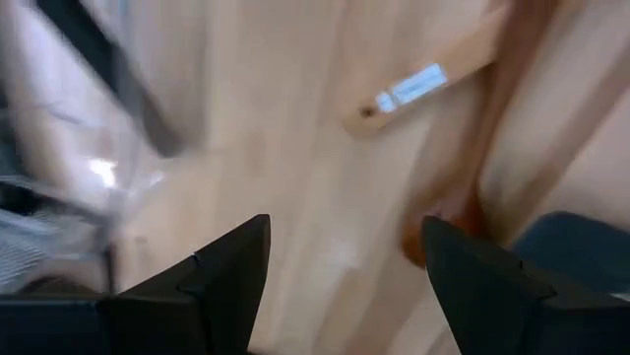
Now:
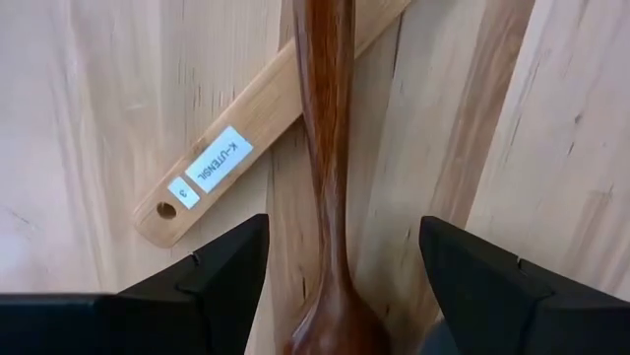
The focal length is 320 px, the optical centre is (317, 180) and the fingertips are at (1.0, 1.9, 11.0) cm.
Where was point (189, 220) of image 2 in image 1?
[380, 122]
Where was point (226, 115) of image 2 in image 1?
[436, 55]
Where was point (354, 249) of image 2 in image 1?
[484, 165]
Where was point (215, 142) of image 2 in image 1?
[421, 72]
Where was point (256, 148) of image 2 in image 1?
[449, 81]
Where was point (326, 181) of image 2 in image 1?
[491, 109]
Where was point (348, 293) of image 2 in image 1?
[471, 194]
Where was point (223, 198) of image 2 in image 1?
[412, 111]
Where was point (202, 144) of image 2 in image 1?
[411, 72]
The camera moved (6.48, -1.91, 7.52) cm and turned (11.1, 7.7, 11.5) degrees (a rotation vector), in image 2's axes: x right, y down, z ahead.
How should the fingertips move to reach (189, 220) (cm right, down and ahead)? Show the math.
In image 1: (380, 122)
Lens distortion: small
Without the rotation = (380, 122) rotated by (-11.1, -7.7, -11.5) degrees = (329, 178)
Shift in x = 329 - 189 = 140 px
Pixels from centre = 329 - 317 = 12 px
Depth = (focal length × move right - pixels from centre × move ahead) / shift = (320 × 6.48 - 12 × 7.52) / 140 = (2073.6 - 90.24) / 140 = 1983.36 / 140 = 14.2 cm
Right of the camera = (x - centre x) × depth / focal length = (189 - 317) × 14.2 / 320 = -5.7 cm
Down from the camera = (y - centre y) × depth / focal length = (220 - 180) × 14.2 / 320 = 1.8 cm
From the fingertips = (right, down, depth) - fingertips = (-5.7, 1.8, 14.2) - (1.0, 1.9, 11.0) = (-6.7, -0.1, 3.2) cm
Would the fingertips close on that exact spot? no
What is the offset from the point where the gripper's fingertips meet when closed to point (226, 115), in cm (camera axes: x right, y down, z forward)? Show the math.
In image 1: (436, 55)
Lens distortion: small
Without the rotation = (436, 55) rotated by (-11.1, -7.7, -11.5) degrees = (365, 110)
Shift in x = 365 - 226 = 139 px
Pixels from centre = 365 - 317 = 48 px
Depth = (focal length × move right - pixels from centre × move ahead) / shift = (320 × 6.48 - 48 × 7.52) / 139 = (2073.6 - 360.96) / 139 = 1712.64 / 139 = 12.3 cm
Right of the camera = (x - centre x) × depth / focal length = (226 - 317) × 12.3 / 320 = -3.5 cm
Down from the camera = (y - centre y) × depth / focal length = (115 - 180) × 12.3 / 320 = -2.5 cm
From the fingertips = (right, down, depth) - fingertips = (-3.5, -2.5, 12.3) - (1.0, 1.9, 11.0) = (-4.5, -4.4, 1.3) cm
Would the fingertips close on that exact spot? no
